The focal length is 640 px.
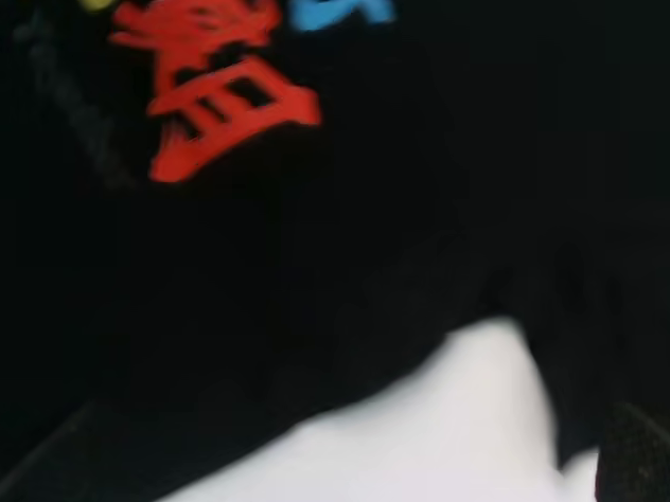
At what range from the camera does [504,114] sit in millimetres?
263

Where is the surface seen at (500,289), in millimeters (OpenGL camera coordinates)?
(72, -17, -282)

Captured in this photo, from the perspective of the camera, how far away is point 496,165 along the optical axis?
0.878 feet

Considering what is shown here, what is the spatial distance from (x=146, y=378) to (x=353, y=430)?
94mm

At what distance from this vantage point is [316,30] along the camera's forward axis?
24.7cm

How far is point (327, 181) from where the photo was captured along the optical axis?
0.859 ft

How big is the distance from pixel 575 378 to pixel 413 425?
0.077 meters

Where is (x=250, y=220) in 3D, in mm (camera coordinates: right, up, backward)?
(-34, 12, -262)

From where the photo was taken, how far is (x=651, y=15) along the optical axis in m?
0.258

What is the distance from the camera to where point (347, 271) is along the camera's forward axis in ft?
0.892

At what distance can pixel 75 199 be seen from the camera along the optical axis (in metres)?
0.253

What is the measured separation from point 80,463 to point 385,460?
0.702 ft

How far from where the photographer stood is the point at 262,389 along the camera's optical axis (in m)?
0.279

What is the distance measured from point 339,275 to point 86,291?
0.337 ft

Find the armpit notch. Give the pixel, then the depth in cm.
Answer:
(452, 418), 29.8 cm
